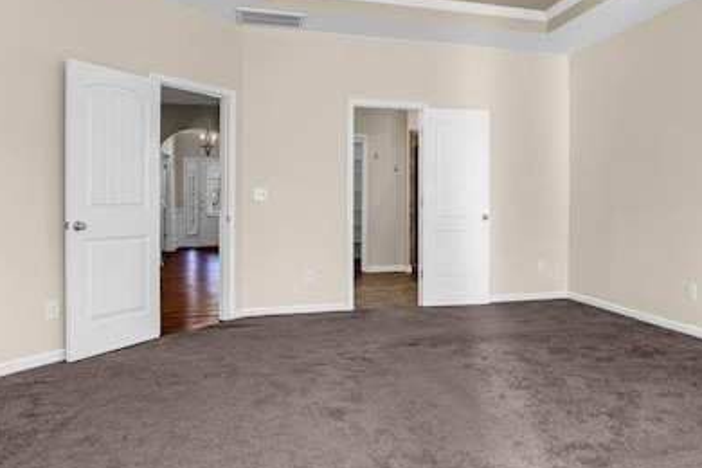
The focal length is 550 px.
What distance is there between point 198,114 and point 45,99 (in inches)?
287

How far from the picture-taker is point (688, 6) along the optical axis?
413cm

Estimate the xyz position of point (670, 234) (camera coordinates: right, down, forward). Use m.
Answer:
(2.76, 0.01, 4.41)

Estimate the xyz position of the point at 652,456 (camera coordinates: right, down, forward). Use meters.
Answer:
(1.30, 0.96, 2.24)

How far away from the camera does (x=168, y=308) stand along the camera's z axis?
6.00 meters

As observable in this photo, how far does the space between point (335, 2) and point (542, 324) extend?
11.4ft

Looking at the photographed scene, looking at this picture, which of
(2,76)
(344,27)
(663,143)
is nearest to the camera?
(2,76)

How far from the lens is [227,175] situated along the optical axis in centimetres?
524

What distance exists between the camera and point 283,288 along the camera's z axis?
551 centimetres

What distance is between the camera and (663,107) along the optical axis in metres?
4.46

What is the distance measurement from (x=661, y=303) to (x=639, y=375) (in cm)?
155

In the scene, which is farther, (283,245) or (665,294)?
(283,245)

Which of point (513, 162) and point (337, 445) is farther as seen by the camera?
point (513, 162)

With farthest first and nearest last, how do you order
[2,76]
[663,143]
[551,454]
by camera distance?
[663,143]
[2,76]
[551,454]

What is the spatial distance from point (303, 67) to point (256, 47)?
47 centimetres

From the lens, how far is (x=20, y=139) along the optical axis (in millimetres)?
3881

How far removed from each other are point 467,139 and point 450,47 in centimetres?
98

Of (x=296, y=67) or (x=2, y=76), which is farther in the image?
(x=296, y=67)

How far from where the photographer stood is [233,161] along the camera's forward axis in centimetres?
526

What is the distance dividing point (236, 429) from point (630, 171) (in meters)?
4.14

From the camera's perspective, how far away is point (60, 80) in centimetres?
405

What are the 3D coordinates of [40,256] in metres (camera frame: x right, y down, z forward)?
(-2.05, 0.14, 4.01)

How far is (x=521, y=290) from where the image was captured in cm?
592
